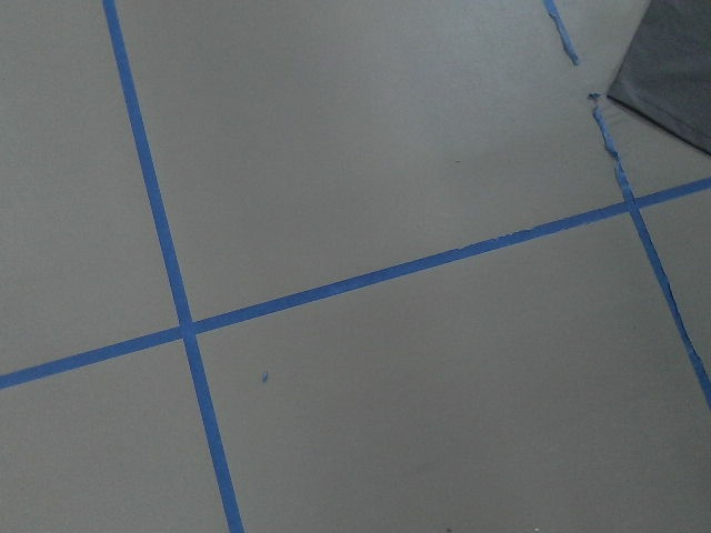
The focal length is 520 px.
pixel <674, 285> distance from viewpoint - 0.46m.
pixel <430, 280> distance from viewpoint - 0.44m.
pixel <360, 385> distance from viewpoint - 0.42m.
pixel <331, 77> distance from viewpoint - 0.47m.
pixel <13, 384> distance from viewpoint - 0.39m.
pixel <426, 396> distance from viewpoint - 0.42m.
